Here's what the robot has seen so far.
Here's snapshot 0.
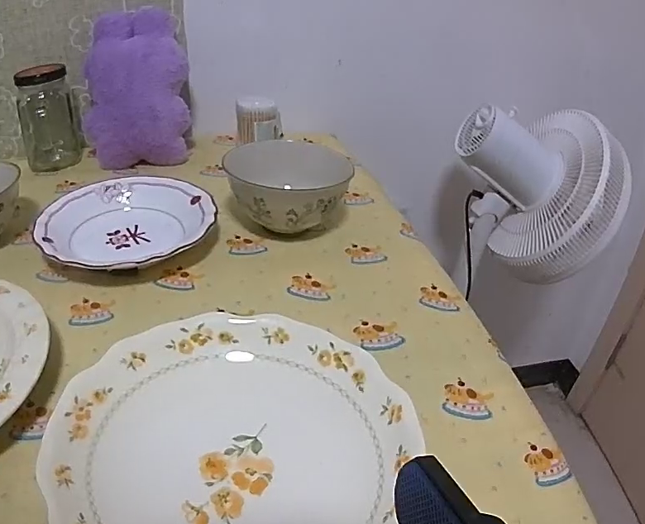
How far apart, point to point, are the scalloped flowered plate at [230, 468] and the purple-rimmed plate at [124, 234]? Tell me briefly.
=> It comes to 29 centimetres.
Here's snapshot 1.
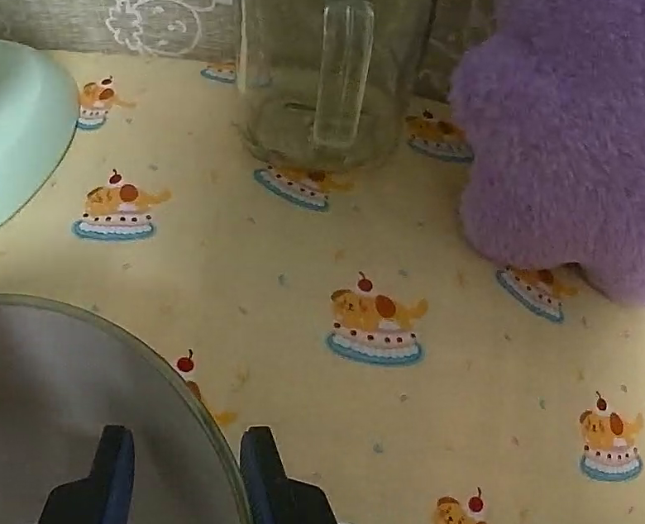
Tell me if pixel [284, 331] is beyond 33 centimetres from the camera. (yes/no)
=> No
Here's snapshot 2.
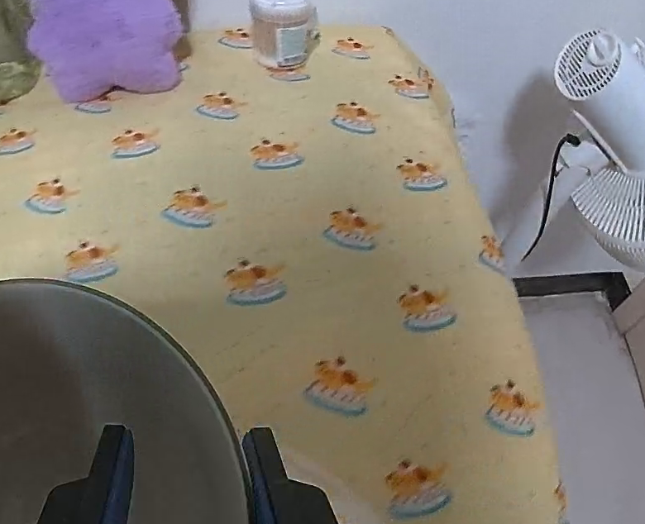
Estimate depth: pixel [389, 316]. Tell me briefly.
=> Depth: 33 centimetres.
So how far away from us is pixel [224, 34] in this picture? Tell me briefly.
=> That's 49 centimetres.
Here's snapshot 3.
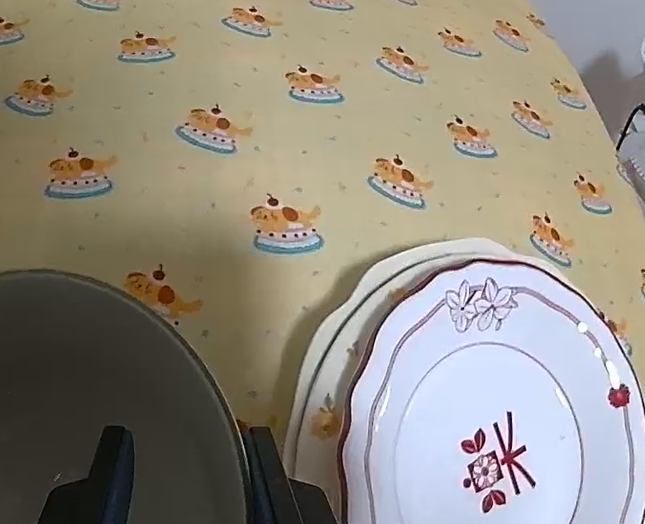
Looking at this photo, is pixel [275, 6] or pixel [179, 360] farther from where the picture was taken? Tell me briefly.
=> That would be pixel [275, 6].
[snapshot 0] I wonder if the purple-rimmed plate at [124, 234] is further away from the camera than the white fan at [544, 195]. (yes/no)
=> No
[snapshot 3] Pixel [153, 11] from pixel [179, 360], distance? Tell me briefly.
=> 32 centimetres or so.
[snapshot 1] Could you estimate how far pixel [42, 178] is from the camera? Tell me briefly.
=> About 21 centimetres.
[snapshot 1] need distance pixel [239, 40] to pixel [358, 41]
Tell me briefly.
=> That's roughly 6 centimetres.
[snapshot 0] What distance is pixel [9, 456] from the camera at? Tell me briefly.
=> About 25 centimetres from the camera.
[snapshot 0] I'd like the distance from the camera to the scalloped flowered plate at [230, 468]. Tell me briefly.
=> Depth: 27 centimetres.
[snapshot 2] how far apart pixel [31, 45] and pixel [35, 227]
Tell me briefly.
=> About 19 centimetres, straight-line.
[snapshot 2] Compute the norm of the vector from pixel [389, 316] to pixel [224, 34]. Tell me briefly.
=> roughly 35 centimetres
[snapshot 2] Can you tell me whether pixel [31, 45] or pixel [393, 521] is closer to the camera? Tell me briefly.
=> That would be pixel [393, 521].
